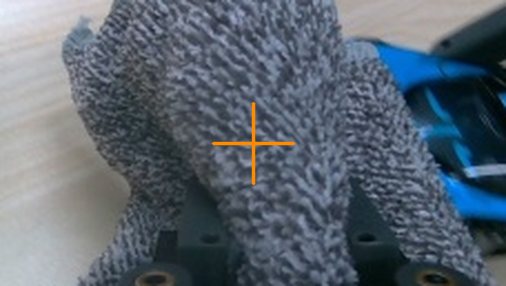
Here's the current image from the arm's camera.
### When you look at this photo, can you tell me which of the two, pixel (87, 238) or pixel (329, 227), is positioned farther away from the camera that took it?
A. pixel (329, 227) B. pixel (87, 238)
B. pixel (87, 238)

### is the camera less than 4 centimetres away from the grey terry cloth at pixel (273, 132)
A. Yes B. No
B. No

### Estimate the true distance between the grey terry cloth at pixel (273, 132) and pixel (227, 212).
1.5 centimetres

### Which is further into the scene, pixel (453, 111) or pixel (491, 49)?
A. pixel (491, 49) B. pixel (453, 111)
A. pixel (491, 49)

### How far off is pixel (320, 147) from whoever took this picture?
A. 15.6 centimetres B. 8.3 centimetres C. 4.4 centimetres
B. 8.3 centimetres

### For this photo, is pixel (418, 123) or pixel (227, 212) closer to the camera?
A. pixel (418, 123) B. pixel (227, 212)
B. pixel (227, 212)

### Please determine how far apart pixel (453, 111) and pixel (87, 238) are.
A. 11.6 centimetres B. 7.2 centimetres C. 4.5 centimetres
A. 11.6 centimetres

